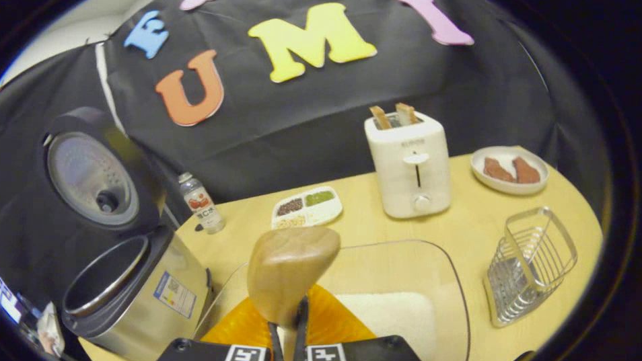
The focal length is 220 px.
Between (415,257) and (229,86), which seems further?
(229,86)

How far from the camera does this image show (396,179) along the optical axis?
32.7cm

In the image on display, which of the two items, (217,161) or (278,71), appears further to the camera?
(217,161)

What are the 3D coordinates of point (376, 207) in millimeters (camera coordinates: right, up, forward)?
(116, -60, 435)

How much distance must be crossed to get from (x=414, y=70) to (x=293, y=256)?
683 millimetres

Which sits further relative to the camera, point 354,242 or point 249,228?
point 249,228

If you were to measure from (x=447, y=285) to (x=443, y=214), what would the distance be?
164 mm

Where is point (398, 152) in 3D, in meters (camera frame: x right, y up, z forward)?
(0.116, 0.049, 0.306)

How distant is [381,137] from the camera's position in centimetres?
31.4

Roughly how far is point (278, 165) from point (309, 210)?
29.4 centimetres

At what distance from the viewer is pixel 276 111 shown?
649 millimetres

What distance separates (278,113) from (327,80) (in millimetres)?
196

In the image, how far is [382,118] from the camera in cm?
35.8

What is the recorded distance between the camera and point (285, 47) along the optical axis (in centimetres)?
56.5

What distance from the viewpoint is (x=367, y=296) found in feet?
0.72

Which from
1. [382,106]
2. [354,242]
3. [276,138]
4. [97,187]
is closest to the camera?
[97,187]

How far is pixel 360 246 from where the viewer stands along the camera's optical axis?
33.2cm

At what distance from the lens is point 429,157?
11.46 inches

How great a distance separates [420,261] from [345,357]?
0.25 m

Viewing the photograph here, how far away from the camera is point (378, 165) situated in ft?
1.11

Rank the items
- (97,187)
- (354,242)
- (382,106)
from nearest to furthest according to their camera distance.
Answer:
(97,187) → (354,242) → (382,106)

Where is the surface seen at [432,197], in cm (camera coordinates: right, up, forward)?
(18.1, -2.6, 31.5)

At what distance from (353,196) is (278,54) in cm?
54.3
